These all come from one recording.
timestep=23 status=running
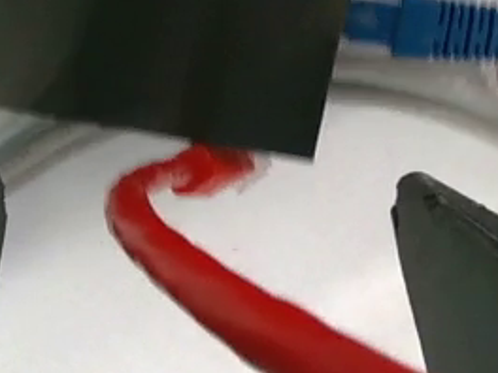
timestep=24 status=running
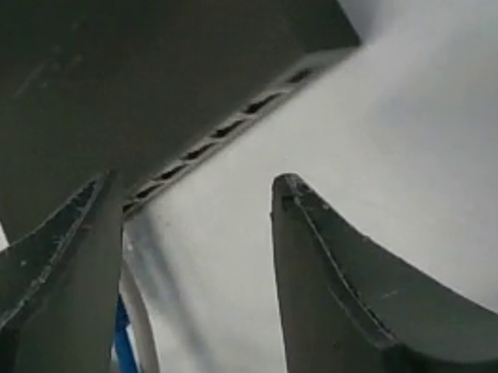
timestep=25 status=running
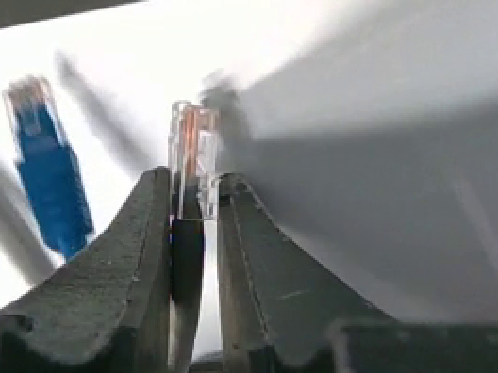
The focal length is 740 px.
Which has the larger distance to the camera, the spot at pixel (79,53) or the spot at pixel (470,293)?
spot at pixel (79,53)
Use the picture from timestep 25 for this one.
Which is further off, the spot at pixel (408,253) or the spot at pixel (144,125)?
spot at pixel (144,125)
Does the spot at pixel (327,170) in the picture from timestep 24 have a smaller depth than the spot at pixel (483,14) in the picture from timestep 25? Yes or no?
No.
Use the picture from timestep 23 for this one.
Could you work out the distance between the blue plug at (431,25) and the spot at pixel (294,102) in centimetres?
3.5
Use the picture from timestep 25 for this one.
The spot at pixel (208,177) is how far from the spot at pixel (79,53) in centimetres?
5.5
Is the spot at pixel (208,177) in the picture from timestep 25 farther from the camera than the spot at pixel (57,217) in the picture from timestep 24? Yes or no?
Yes.
